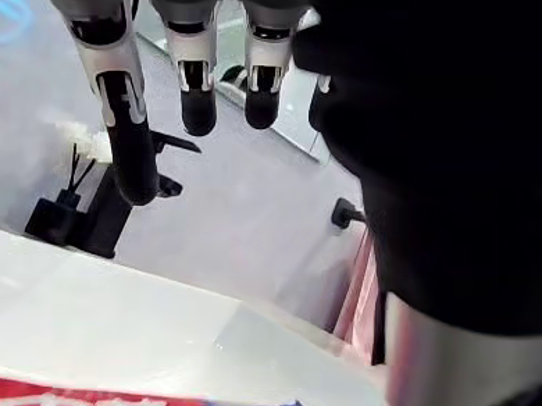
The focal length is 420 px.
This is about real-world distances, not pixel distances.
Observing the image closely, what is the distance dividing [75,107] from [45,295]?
0.765 feet

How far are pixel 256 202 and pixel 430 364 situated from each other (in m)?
0.674

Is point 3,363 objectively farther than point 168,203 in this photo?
No

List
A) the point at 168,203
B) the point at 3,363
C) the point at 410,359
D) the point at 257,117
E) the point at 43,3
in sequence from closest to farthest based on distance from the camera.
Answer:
the point at 410,359 → the point at 257,117 → the point at 3,363 → the point at 43,3 → the point at 168,203

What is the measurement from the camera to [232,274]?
28.70 inches

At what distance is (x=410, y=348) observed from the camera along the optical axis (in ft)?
0.217

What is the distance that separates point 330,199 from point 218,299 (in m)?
0.382

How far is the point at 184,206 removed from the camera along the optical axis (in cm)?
63.8

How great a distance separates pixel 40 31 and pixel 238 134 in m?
0.321

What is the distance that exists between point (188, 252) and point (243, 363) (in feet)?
0.677

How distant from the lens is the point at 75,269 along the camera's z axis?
428mm

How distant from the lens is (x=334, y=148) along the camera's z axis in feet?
0.190

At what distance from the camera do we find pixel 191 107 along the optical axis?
18.0cm

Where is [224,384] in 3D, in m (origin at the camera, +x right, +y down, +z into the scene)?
(-0.055, 0.212, 0.498)

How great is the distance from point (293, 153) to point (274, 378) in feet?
1.355

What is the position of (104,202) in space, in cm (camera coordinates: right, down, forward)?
(-20.0, 0.0, 49.0)

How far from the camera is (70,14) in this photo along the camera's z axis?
8.4cm

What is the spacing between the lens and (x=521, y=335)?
56 millimetres

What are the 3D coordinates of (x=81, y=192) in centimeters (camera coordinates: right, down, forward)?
(-22.7, -1.2, 48.5)

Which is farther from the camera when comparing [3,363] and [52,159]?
[52,159]

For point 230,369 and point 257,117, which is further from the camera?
point 230,369

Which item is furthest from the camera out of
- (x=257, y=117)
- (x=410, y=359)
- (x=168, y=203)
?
(x=168, y=203)

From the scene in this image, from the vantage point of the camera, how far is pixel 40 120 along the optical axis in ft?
1.568
